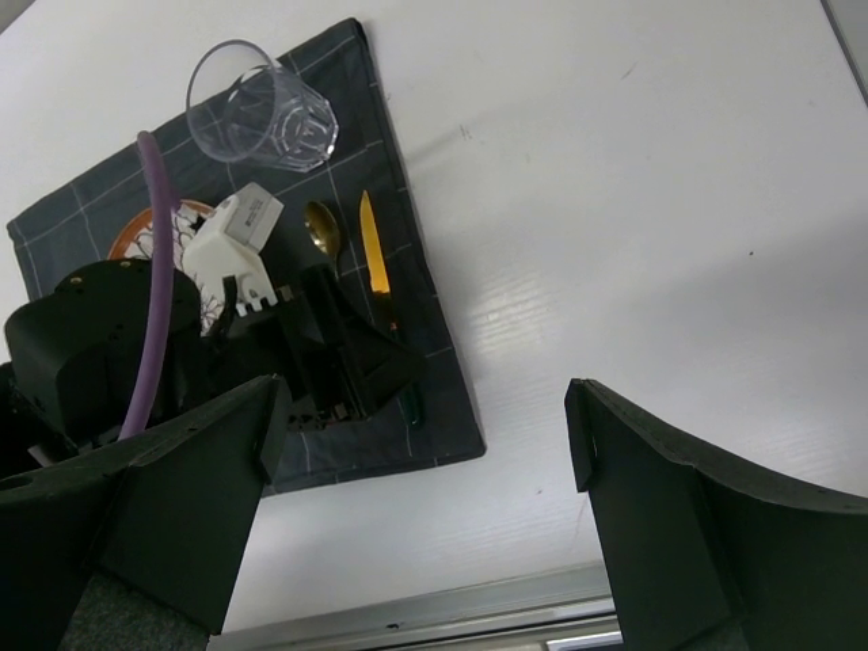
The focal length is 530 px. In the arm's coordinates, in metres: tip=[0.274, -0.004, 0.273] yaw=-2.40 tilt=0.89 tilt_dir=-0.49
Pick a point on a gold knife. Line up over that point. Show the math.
Gold knife: pixel (411, 406)
Where the gripper would land: (574, 332)
Gap right in the picture ≈ -0.125 m
Gap up in the picture ≈ -0.062 m
Picture right, in the arm's axes = (cos(yaw), sin(yaw)) = (cos(-2.40), sin(-2.40)) = (-0.737, -0.675)
Picture up, in the arm's axes = (-sin(yaw), cos(yaw)) = (0.675, -0.737)
Move = gap right × picture right + gap up × picture up = -0.125 × (-0.737, -0.675) + (-0.062) × (0.675, -0.737) = (0.050, 0.130) m
New position = tip + move = (0.274, -0.004) + (0.050, 0.130) = (0.324, 0.126) m
Length of the move = √(0.050² + 0.130²) = 0.139 m
Lined up before moving (within 0.02 m)? 0.139 ≥ 0.02, so no
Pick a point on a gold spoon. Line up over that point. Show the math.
Gold spoon: pixel (320, 223)
Where the gripper would land: (574, 332)
Gap right in the picture ≈ -0.203 m
Gap up in the picture ≈ 0.086 m
Picture right, in the arm's axes = (cos(yaw), sin(yaw)) = (cos(-2.40), sin(-2.40)) = (-0.737, -0.675)
Picture up, in the arm's axes = (-sin(yaw), cos(yaw)) = (0.675, -0.737)
Move = gap right × picture right + gap up × picture up = -0.203 × (-0.737, -0.675) + 0.086 × (0.675, -0.737) = (0.208, 0.074) m
New position = tip + move = (0.274, -0.004) + (0.208, 0.074) = (0.482, 0.070) m
Length of the move = √(0.208² + 0.074²) = 0.221 m
Lined up before moving (within 0.02 m)? 0.221 ≥ 0.02, so no
